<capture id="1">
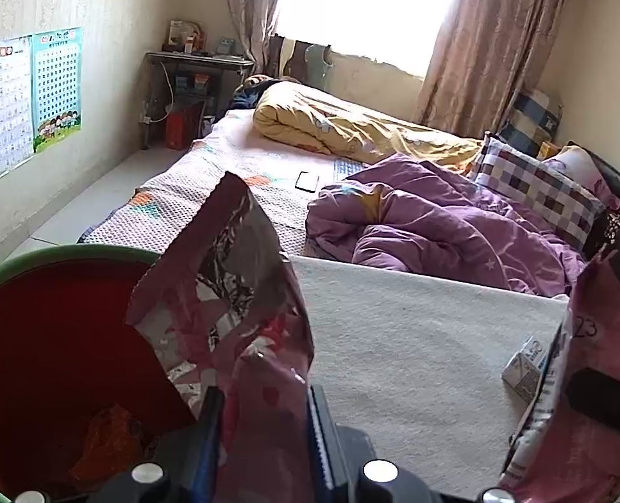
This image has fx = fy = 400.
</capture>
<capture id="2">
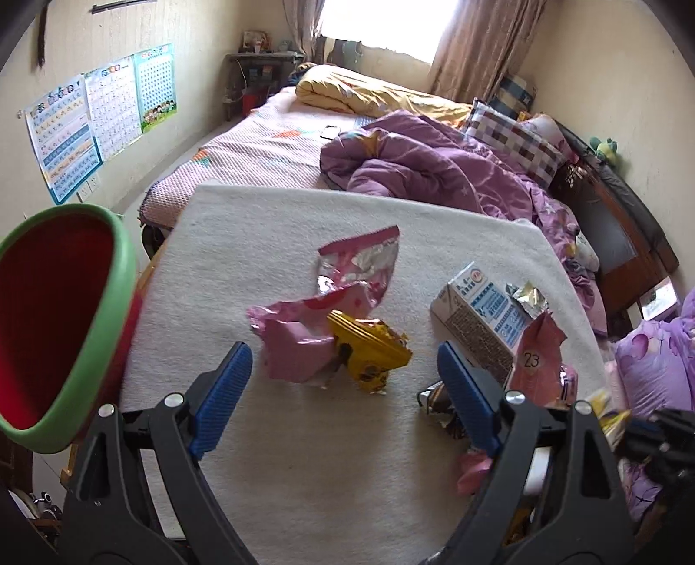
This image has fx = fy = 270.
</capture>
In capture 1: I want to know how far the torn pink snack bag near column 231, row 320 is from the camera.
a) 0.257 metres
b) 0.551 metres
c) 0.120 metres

c) 0.120 metres

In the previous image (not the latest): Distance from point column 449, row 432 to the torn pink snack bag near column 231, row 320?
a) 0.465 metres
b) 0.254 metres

b) 0.254 metres

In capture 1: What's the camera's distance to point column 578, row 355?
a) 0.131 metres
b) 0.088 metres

a) 0.131 metres

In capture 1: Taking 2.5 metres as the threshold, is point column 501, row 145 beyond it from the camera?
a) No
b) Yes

a) No

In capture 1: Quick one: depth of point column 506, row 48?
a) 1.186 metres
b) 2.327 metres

b) 2.327 metres

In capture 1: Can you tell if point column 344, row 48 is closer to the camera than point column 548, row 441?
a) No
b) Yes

a) No

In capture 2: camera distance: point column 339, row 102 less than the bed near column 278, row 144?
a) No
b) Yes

a) No

